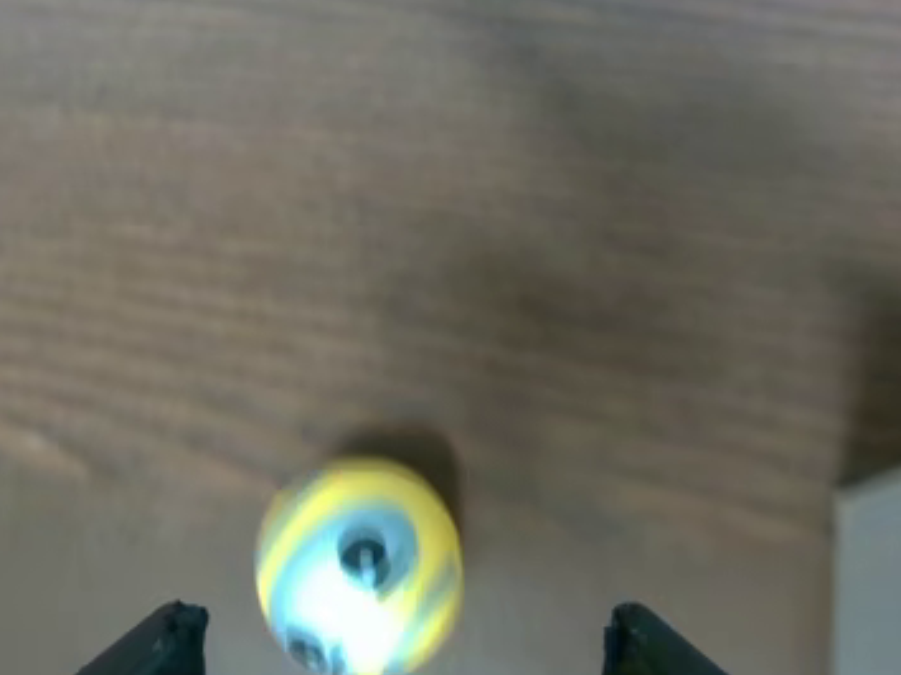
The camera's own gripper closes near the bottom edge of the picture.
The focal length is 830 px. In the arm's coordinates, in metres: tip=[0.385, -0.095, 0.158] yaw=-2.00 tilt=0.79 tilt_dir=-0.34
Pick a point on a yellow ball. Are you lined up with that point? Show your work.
Yellow ball: at (359, 562)
Going straight down, the gripper lands at: (424, 645)
Gap right in the picture ≈ -0.017 m
Gap up in the picture ≈ 0.020 m
Picture right, in the arm's axes = (cos(yaw), sin(yaw)) = (cos(-2.00), sin(-2.00)) = (-0.416, -0.909)
Picture up, in the arm's axes = (-sin(yaw), cos(yaw)) = (0.909, -0.416)
Move = gap right × picture right + gap up × picture up = -0.017 × (-0.416, -0.909) + 0.020 × (0.909, -0.416) = (0.025, 0.007) m
Target = tip + move = (0.385, -0.095) + (0.025, 0.007) = (0.410, -0.088) m
Distance to move = √(0.025² + 0.007²) = 0.026 m
Lined up (within 0.02 m)? 0.026 ≥ 0.02, so no
